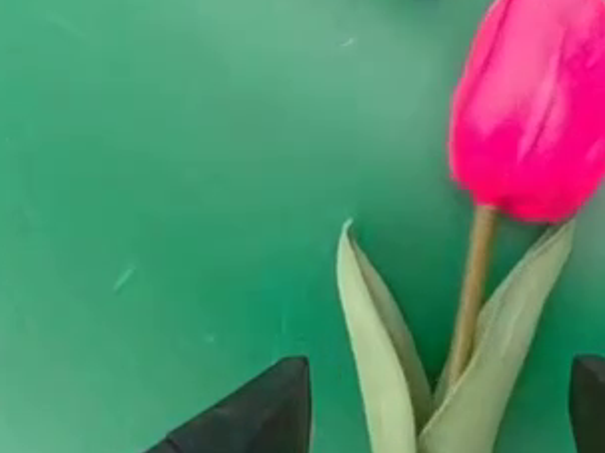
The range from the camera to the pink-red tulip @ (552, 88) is 0.110 meters.
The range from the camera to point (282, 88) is 0.146 meters.
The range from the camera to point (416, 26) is 0.139 meters.
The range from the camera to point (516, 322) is 0.124 meters.
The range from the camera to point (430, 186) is 0.139 meters.
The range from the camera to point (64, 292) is 0.158 meters.
